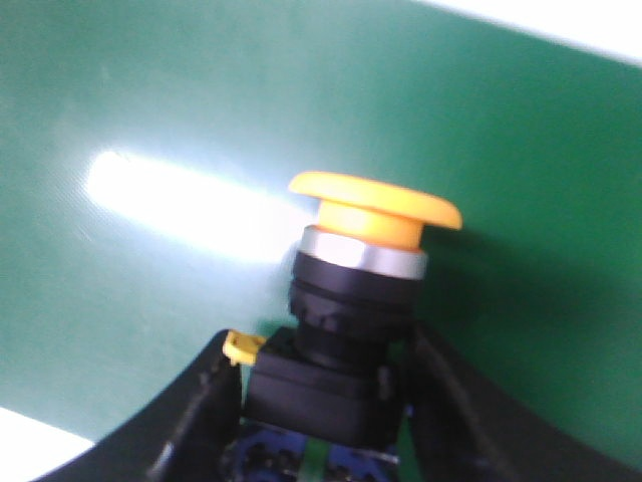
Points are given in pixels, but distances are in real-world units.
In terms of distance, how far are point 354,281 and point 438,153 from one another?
5.8 cm

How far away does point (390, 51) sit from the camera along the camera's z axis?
5.54 inches

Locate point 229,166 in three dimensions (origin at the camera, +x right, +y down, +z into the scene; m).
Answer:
(-0.028, -0.019, 0.145)

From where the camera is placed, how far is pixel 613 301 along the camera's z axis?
13.8 centimetres

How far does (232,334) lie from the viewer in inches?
4.21

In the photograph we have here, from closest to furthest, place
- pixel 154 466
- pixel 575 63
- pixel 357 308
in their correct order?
pixel 154 466, pixel 357 308, pixel 575 63

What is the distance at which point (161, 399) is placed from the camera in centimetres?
8.4

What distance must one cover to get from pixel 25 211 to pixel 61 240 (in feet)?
0.046

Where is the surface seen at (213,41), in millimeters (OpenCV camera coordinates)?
(-33, -55, 144)

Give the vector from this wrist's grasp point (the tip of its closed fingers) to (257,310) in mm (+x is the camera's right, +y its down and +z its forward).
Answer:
(-21, -8, 28)

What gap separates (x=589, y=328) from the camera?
0.138m

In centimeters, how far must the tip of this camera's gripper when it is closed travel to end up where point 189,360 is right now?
5.2

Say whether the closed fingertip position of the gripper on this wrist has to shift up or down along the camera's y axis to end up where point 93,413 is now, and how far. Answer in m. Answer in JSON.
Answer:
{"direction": "down", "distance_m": 0.023}

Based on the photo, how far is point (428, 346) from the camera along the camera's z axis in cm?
10.1

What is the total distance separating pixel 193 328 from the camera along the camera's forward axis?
5.77 inches

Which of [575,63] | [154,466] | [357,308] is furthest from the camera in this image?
[575,63]

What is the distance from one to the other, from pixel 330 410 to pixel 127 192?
0.091 metres

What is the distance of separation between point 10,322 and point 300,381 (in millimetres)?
105

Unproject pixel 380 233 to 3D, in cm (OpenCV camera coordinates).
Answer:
(1.2, 0.1, 10.3)

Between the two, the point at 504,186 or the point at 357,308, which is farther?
the point at 504,186

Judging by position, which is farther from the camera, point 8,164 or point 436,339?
point 8,164

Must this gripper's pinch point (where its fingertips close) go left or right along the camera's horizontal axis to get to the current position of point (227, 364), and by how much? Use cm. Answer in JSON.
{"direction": "left", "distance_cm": 2.0}

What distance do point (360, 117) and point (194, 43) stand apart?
5.3 centimetres

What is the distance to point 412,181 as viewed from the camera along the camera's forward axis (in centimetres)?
14.0

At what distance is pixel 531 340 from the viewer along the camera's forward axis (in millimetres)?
139
